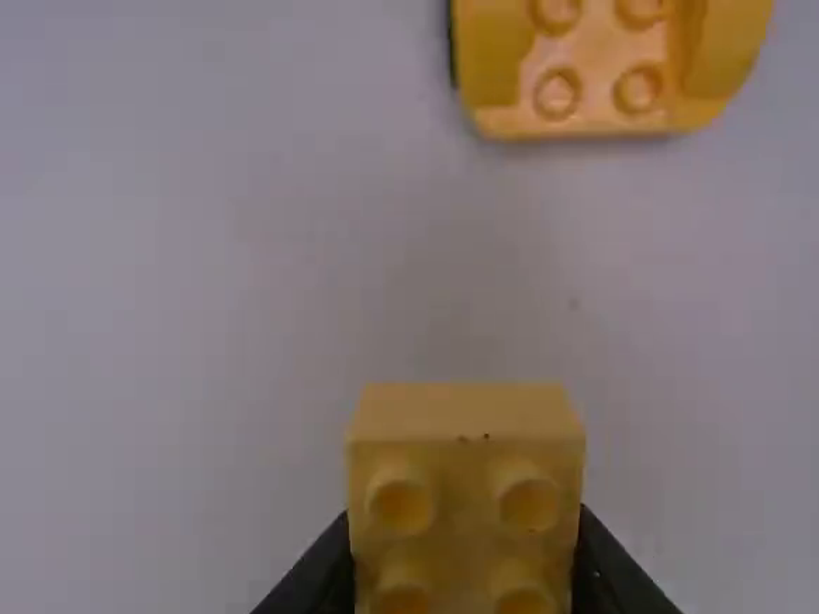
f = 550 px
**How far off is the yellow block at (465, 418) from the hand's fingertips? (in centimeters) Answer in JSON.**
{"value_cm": 2.7}

